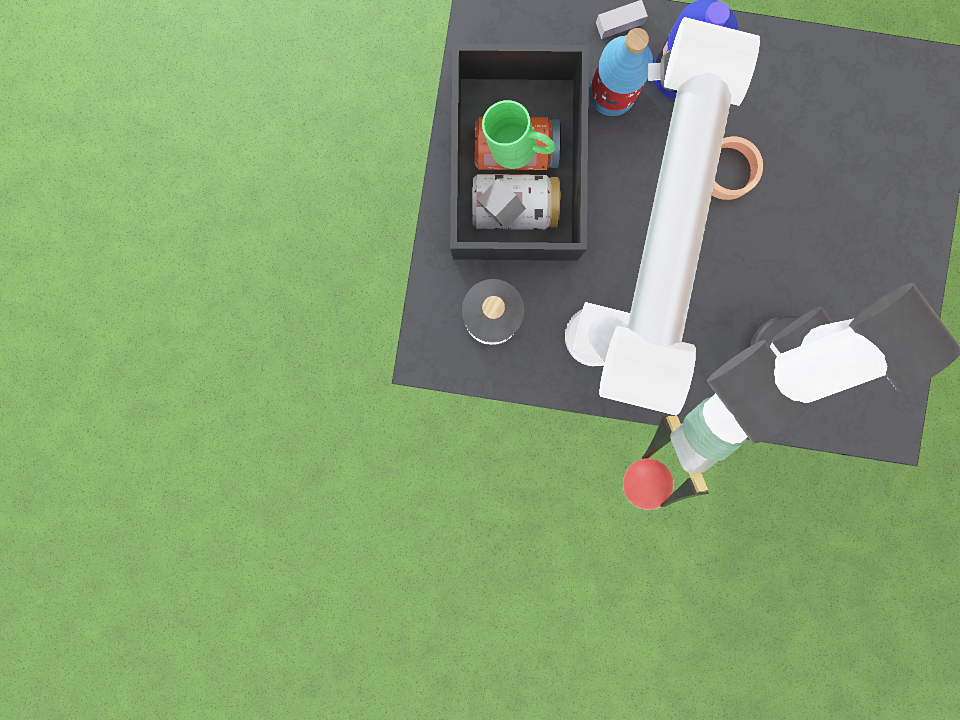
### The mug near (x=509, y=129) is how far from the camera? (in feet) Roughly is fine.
I'd say 6ft.

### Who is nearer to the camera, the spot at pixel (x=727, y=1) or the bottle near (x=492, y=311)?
The bottle near (x=492, y=311) is the nearer one.

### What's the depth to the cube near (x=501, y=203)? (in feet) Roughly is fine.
It's 6ft away.

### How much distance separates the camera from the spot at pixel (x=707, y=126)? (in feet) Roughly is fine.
About 4ft.

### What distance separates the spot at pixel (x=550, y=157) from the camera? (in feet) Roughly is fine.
The depth is 6ft.

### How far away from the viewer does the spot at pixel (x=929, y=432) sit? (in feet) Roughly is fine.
About 8ft.

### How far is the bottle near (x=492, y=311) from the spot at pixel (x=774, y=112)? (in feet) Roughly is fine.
Estimated: 2ft.

